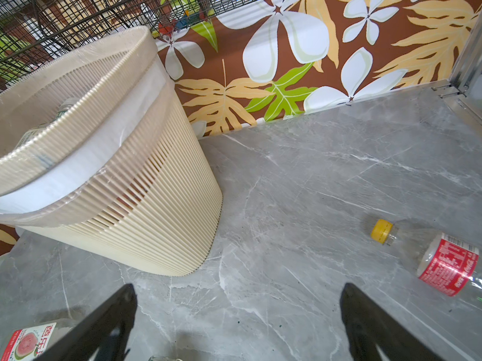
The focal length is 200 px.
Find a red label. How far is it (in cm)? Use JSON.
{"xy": [446, 275], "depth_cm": 22.3}
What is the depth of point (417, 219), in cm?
30.9
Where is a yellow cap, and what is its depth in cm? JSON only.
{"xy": [384, 226], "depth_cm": 27.7}
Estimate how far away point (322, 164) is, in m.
0.418
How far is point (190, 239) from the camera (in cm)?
32.1
